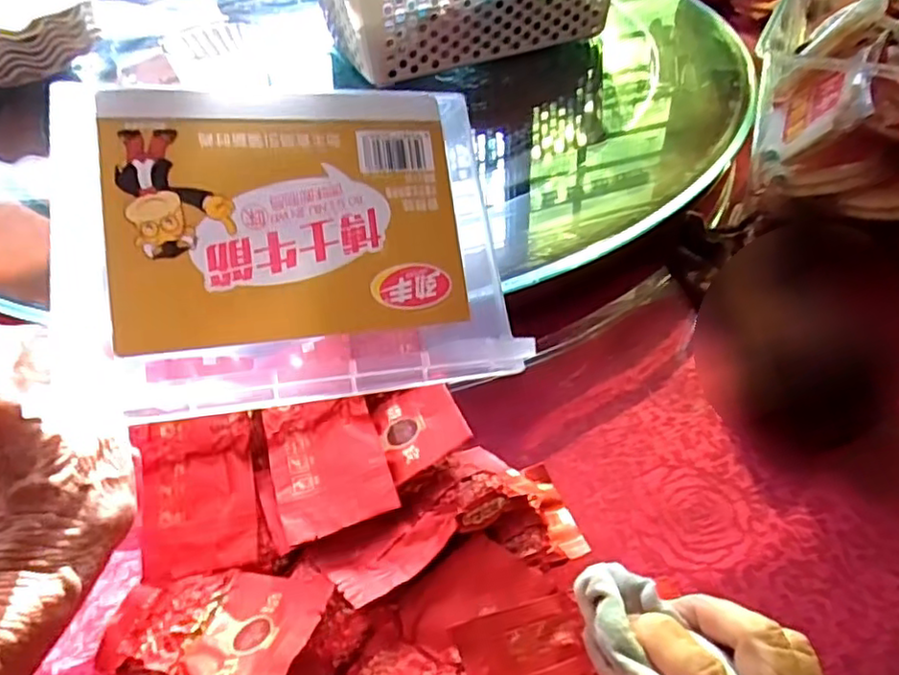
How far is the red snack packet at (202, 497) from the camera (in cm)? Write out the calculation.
Opposite edges: (194, 419), (194, 575)
True size ≈ 8.0 cm
Apparent size = 575 - 419 = 156 px
Focal length ≈ 660 px
Distance from the camera = focal length * true size / apparent size = 660 * 8.0 / 156 = 33.8 cm
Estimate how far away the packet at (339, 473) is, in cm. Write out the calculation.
Opposite edges: (293, 404), (333, 533)
True size ≈ 6.8 cm
Apparent size = sqrt((333 - 293)^2 + (533 - 404)^2) = 135 px
Distance from the camera = focal length * true size / apparent size = 660 * 6.8 / 135 = 33.2 cm
